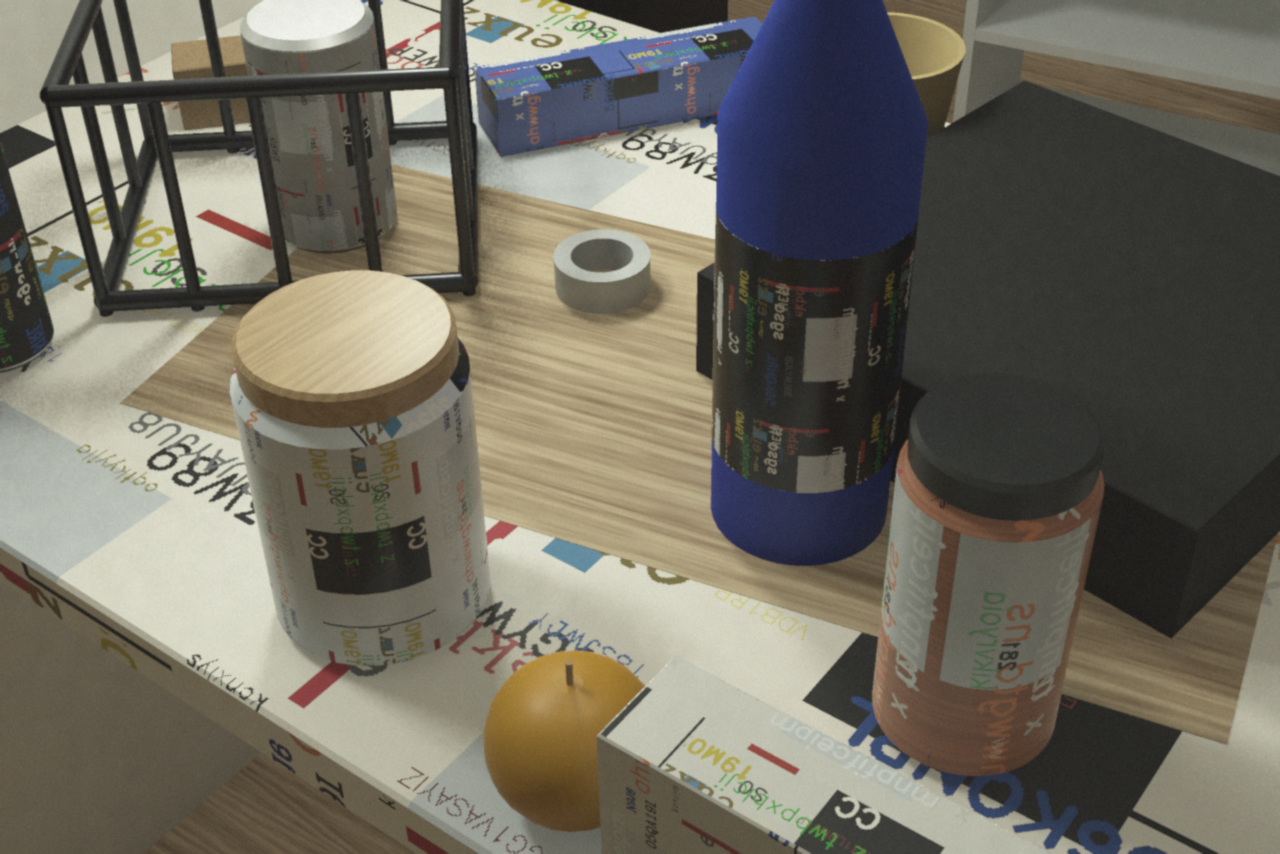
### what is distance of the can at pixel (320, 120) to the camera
Around 32.6 inches.

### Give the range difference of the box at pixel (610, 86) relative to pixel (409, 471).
Around 14.5 inches.

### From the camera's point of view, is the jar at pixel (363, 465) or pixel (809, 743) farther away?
The jar at pixel (363, 465).

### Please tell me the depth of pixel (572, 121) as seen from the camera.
Around 37.9 inches.

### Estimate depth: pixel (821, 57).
Around 22.2 inches.

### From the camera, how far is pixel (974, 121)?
Around 34.1 inches.

